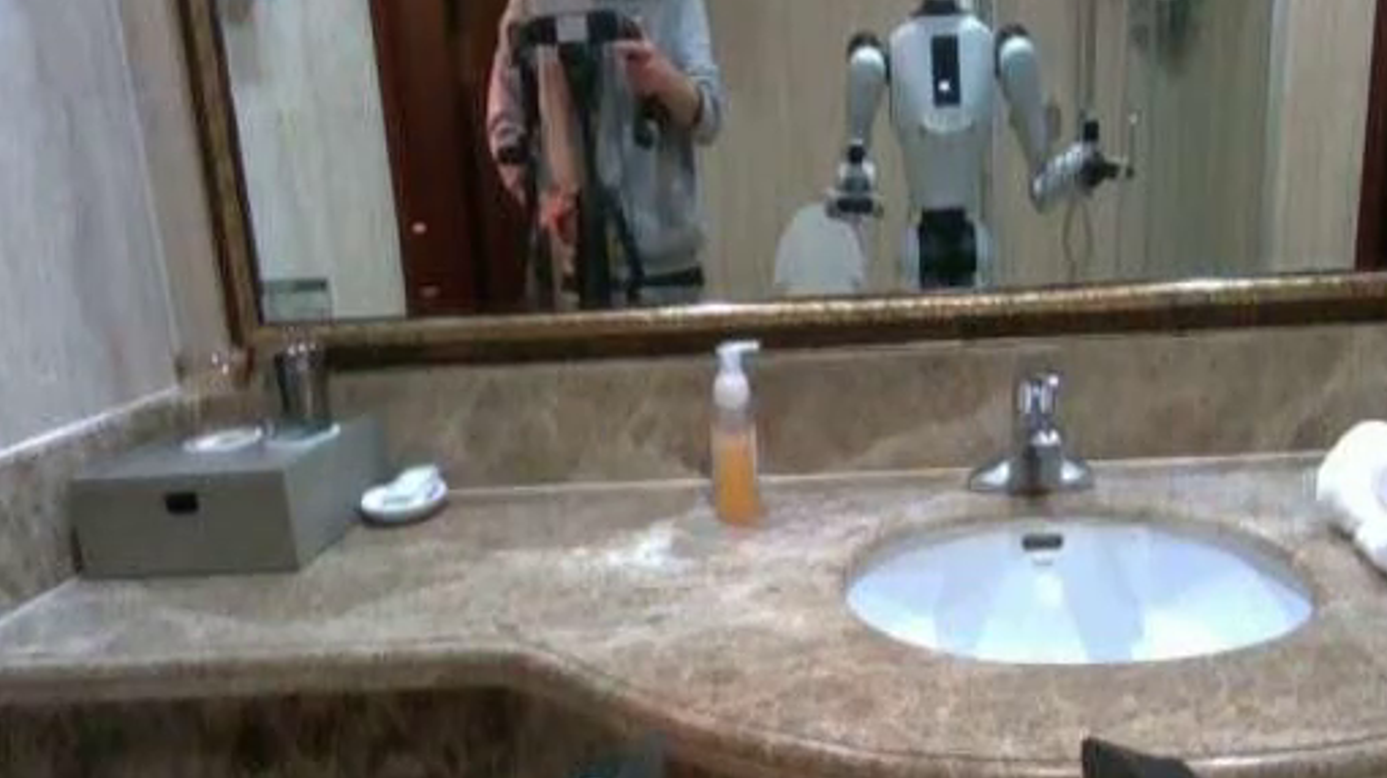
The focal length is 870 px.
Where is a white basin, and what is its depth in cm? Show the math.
Position in the image: (1189, 594)
Endpoints: (849, 593), (1306, 593)
Span in pixels = 1306 - 849 = 457 px
True span ≈ 37.8 cm
Distance from the camera = focal length · true span / span in pixels = 870 · 37.8 / 457 = 72.0 cm
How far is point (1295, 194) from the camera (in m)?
2.149
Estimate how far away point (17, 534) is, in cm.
76.9
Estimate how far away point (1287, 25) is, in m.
2.154
